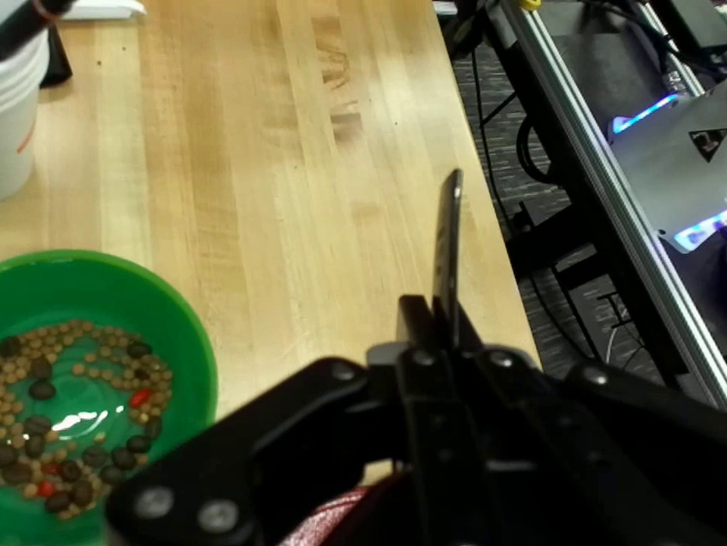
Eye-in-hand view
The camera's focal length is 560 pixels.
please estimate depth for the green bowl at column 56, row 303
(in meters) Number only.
0.262
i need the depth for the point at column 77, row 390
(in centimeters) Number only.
25.7
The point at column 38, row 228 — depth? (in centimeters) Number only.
29.0
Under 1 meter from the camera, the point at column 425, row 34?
yes
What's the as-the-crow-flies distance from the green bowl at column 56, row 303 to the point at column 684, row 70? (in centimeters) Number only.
85.8
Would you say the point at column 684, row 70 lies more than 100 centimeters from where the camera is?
no
